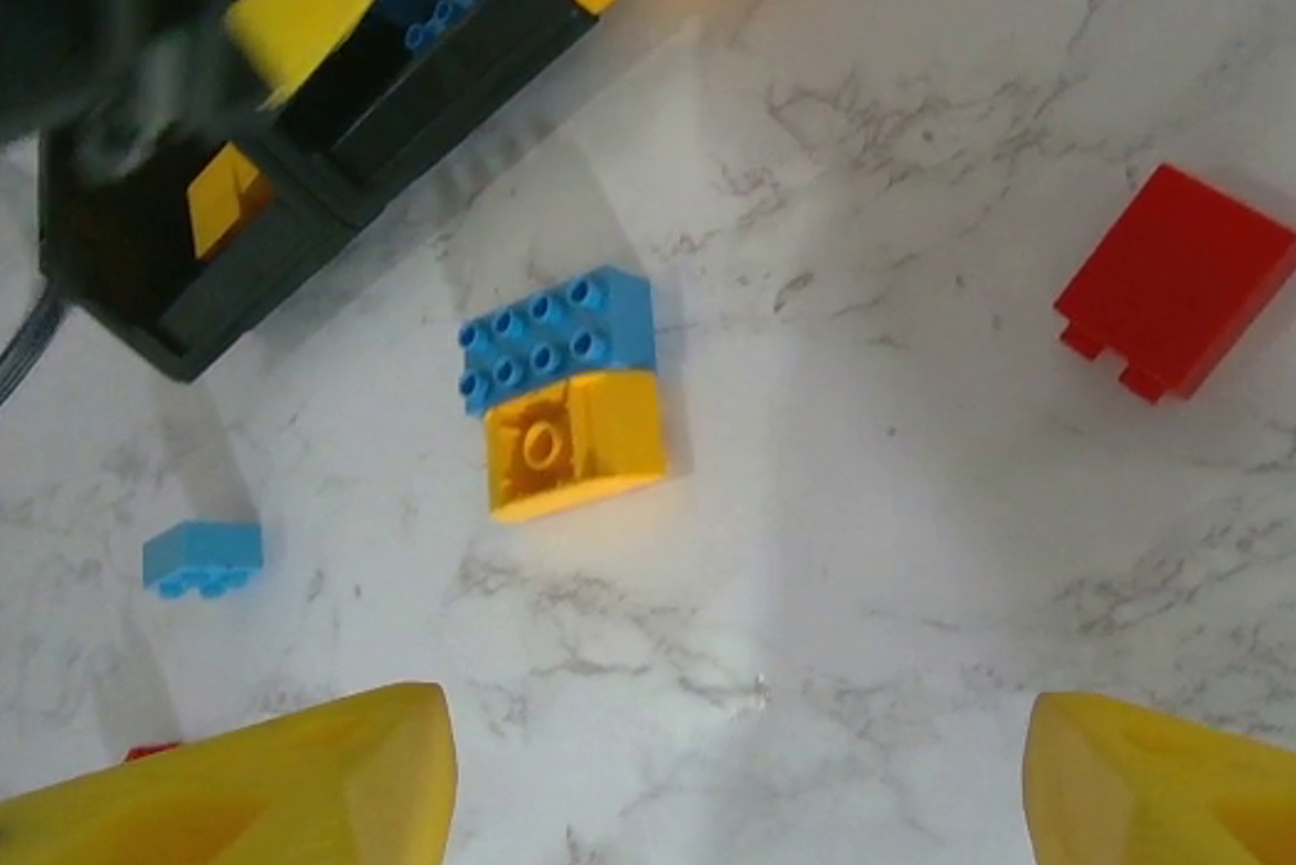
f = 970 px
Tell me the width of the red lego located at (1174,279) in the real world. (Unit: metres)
0.033 metres.

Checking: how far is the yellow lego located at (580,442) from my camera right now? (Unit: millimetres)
270 millimetres.

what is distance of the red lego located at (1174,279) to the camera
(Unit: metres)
0.197 metres.

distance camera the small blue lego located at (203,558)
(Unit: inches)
14.5 inches.

